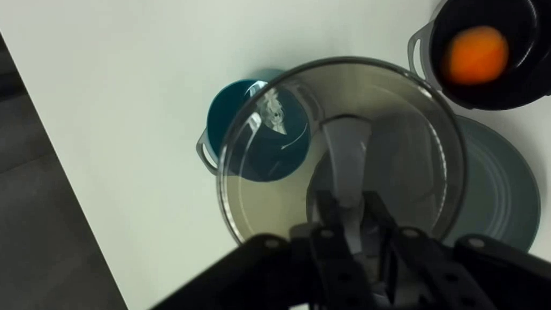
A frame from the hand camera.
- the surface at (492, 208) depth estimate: 45.3 cm.
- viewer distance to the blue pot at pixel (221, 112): 44.1 cm.
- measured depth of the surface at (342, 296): 9.0 cm.
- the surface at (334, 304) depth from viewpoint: 8.7 cm.
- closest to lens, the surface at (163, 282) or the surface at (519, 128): The surface at (519, 128).
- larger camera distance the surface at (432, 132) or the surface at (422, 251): The surface at (432, 132).
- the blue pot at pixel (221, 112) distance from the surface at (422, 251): 35.1 cm.
